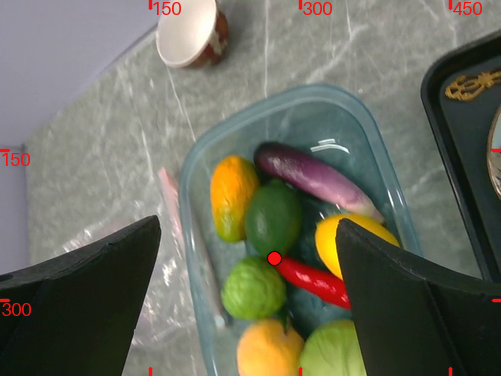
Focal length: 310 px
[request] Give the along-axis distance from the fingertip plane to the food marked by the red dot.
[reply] about 7.8 cm
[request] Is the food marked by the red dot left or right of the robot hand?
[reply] right
